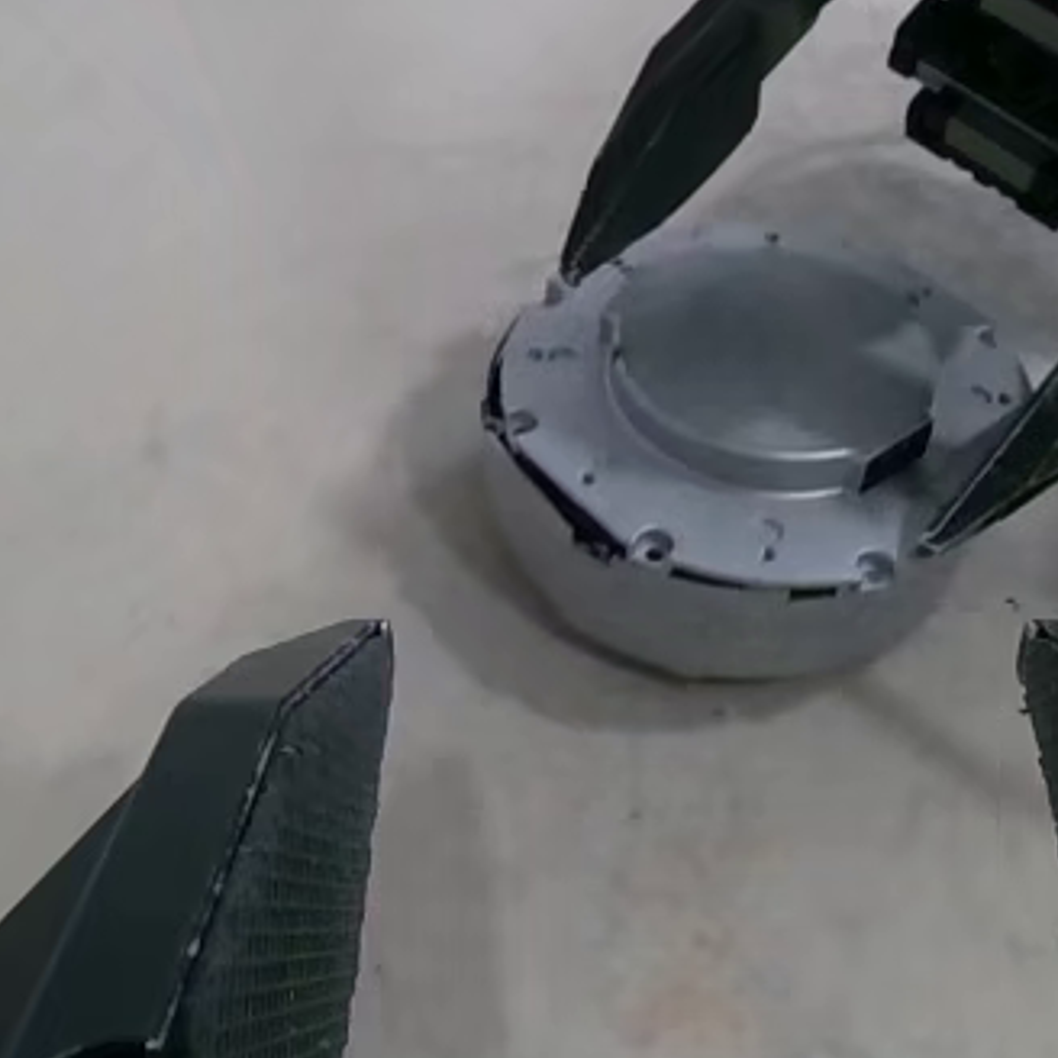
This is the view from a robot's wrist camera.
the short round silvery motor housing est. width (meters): 0.078
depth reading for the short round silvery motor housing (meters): 0.202
